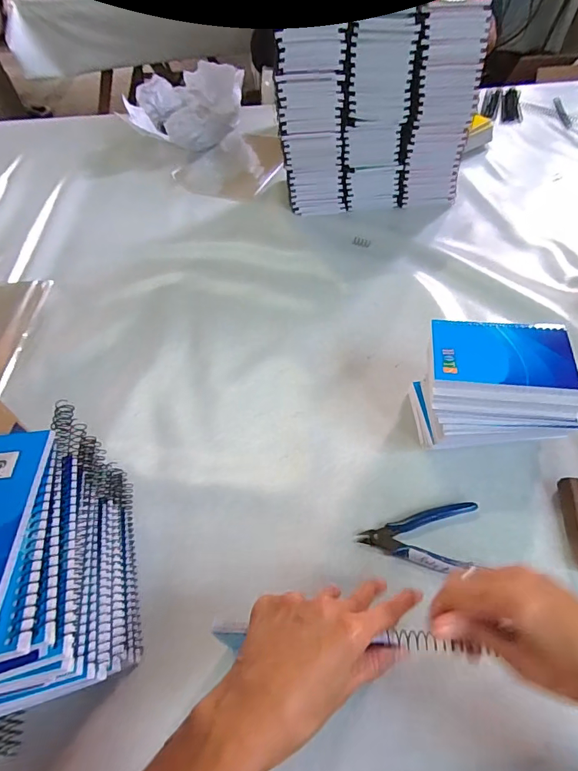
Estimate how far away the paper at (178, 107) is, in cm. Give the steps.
Endpoints: (124, 106), (241, 106)
True size ~ 25.3 cm
Apparent size = 241 - 124 = 117 px
Focal length ~ 430 px
Depth = focal length * true size / apparent size = 430 * 25.3 / 117 = 93.0 cm
